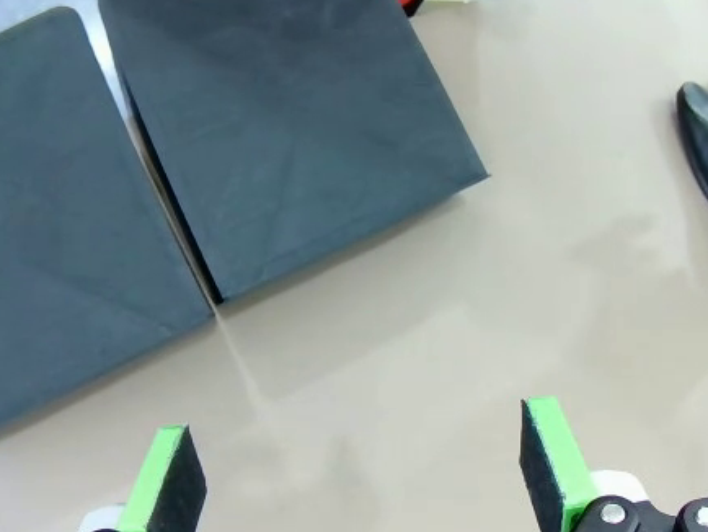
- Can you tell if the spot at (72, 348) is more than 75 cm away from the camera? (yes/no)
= no
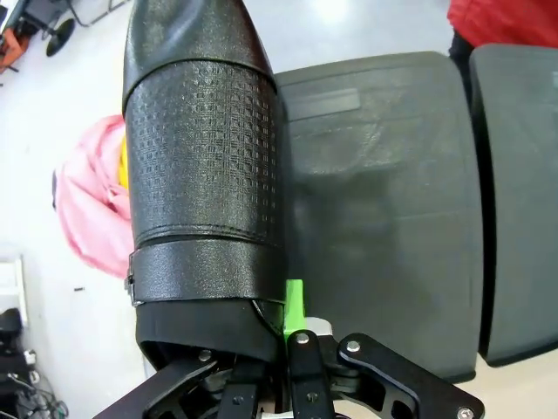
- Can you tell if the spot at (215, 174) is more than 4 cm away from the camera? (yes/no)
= yes
